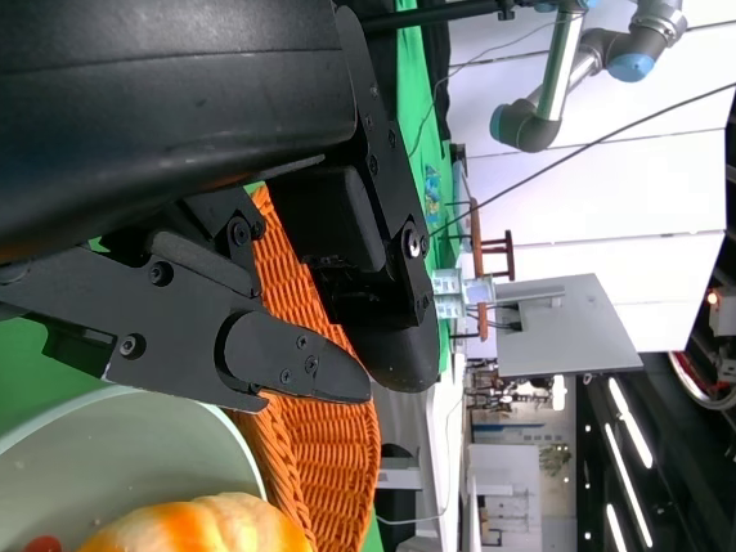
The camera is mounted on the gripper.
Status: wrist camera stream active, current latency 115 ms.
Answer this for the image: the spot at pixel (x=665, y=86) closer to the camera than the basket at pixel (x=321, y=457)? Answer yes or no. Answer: No.
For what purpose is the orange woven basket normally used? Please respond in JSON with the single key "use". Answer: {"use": "holding or carrying items"}
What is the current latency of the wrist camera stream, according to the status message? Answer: 115 ms
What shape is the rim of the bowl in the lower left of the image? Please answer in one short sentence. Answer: The rim of the bowl is round.
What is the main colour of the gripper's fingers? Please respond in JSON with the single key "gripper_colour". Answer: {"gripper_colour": "black"}
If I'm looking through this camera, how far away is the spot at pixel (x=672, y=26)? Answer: 1.40 m.
